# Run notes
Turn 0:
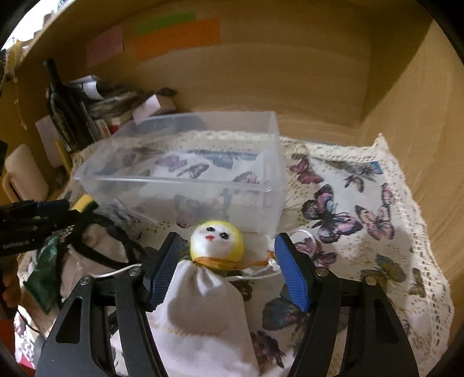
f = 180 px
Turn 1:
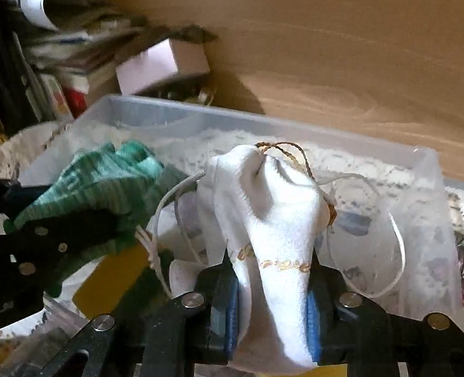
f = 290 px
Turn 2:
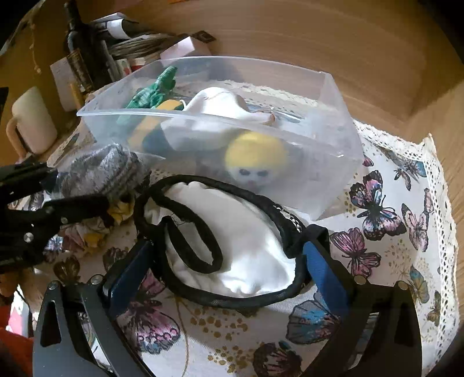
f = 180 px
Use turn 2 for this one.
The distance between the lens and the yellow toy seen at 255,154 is 10.9 centimetres.
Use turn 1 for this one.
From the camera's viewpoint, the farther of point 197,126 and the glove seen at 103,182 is point 197,126.
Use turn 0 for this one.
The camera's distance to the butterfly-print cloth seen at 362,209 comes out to 18.4 centimetres.
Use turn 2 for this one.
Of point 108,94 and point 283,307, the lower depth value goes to point 283,307.
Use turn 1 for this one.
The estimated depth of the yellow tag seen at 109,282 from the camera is 14.7 centimetres.
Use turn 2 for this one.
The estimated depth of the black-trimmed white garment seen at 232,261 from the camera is 10.6 centimetres.
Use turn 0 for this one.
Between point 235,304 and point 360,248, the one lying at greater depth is point 360,248.
